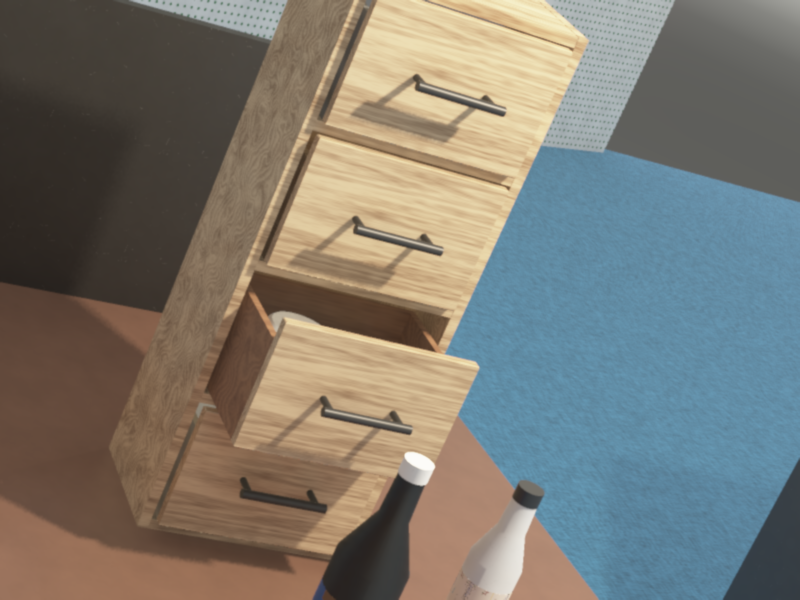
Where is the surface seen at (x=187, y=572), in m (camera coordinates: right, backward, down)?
(-0.227, -2.085, 0.291)

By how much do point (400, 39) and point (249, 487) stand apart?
519 millimetres

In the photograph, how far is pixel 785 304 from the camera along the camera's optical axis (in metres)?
6.49

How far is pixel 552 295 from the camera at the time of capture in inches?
220.23

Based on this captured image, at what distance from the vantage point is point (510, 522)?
6.737ft

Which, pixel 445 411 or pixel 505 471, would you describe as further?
pixel 505 471

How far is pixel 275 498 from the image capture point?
211.4cm

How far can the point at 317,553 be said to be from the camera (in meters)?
2.23

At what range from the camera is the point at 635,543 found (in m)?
4.28

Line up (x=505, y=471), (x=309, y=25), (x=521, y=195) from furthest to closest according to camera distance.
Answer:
(x=521, y=195) > (x=505, y=471) > (x=309, y=25)

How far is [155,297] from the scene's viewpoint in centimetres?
265.4

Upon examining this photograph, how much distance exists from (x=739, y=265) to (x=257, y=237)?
4.87 meters

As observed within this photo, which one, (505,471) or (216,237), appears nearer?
(216,237)

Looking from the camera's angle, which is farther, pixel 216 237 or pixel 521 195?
pixel 521 195

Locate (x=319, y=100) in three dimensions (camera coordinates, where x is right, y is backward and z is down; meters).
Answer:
(-0.081, -1.957, -0.200)

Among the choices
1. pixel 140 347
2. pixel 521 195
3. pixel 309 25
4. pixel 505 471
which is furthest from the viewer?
pixel 521 195

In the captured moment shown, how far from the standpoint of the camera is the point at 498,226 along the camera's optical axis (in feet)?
6.87

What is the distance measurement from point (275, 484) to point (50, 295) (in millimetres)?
578

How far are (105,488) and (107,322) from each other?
44.0 cm

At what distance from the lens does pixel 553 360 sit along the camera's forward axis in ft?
16.78

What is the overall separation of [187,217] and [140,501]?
0.58m

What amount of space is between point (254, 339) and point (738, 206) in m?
5.65

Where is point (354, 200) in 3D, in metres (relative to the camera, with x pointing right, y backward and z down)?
(-0.047, -2.010, -0.102)
